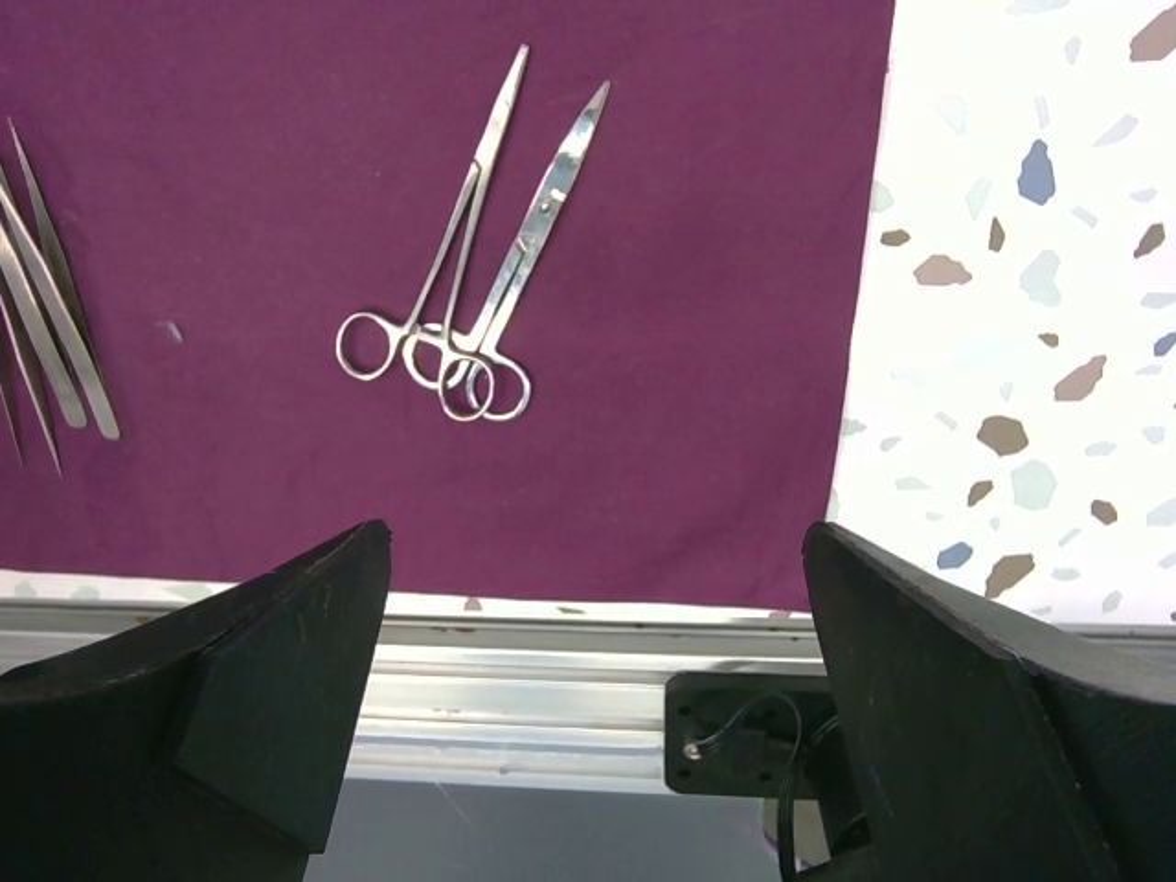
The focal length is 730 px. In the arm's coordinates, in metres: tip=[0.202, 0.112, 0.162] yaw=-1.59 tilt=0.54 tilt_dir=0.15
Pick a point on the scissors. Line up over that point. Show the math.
Scissors: at (474, 184)
Spot straight below the gripper: (638, 369)
Error right in the image ≈ -0.061 m
Error up in the image ≈ 0.071 m
Image right, in the arm's axes = (cos(yaw), sin(yaw)) = (cos(-1.59), sin(-1.59)) = (-0.019, -1.000)
Image up, in the arm's axes = (-sin(yaw), cos(yaw)) = (1.000, -0.019)
Move = error right × image right + error up × image up = -0.061 × (-0.019, -1.000) + 0.071 × (1.000, -0.019) = (0.072, 0.060) m
New position = tip + move = (0.202, 0.112) + (0.072, 0.060) = (0.274, 0.172) m
Distance to move = √(0.072² + 0.060²) = 0.094 m
Lined up before the move (within 0.02 m)? 0.094 ≥ 0.02, so no
